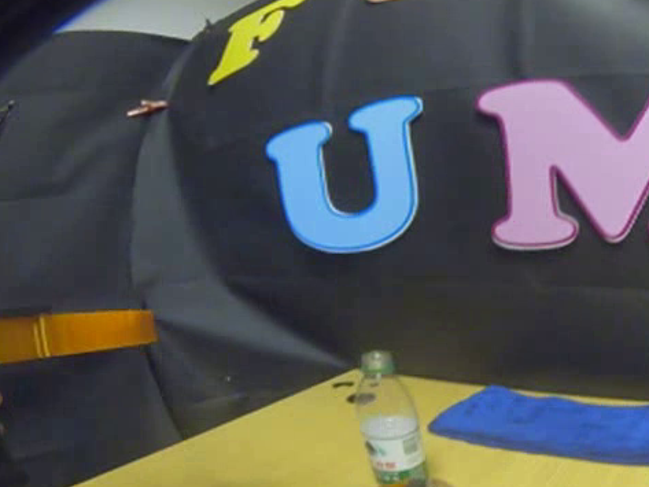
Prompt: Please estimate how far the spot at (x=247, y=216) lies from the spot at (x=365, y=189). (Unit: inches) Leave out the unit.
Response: 13.8

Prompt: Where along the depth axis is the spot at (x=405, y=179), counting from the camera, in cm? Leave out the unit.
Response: 68.3

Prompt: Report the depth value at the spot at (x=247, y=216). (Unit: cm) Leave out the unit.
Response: 99.6

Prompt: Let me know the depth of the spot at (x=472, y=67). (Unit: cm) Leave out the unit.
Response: 58.4

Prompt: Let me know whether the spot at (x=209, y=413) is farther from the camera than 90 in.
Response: No.

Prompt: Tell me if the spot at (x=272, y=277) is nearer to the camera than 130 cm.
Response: Yes.

